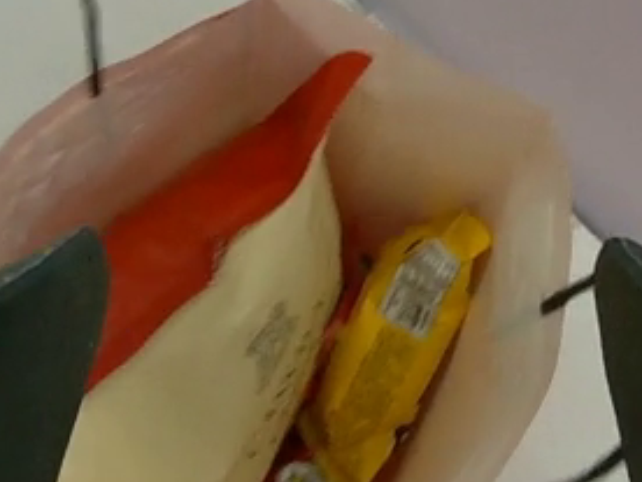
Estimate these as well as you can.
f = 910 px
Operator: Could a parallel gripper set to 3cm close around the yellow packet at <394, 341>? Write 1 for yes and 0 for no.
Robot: 0
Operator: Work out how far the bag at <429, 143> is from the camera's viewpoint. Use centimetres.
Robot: approx. 35.6cm
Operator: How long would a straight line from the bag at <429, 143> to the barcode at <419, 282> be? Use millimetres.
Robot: approx. 59mm
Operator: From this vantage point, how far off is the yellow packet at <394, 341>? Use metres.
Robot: approx. 0.372m
